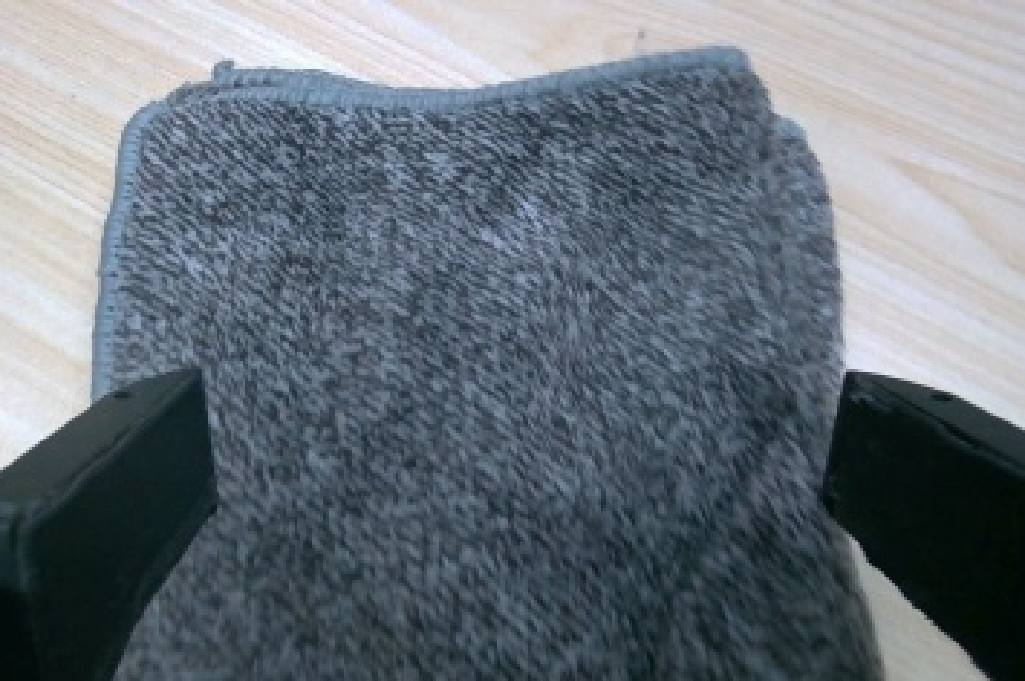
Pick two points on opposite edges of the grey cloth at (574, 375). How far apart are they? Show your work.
Physical size ≈ 14.6 cm
Edge pixels: (93, 390), (841, 368)
Apparent size = √((841 - 93)² + (390 - 368)²) = 748 px
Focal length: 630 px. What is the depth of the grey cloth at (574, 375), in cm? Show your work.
Distance from the camera = focal length · physical size / apparent size = 630 · 14.6 / 748 = 12.3 cm
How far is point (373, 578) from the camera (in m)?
0.104
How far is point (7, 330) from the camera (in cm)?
14.0
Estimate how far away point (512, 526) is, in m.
0.109
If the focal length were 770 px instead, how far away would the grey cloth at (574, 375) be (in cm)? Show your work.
Distance from the camera = focal length · physical size / apparent size = 770 · 14.6 / 748 = 15.0 cm
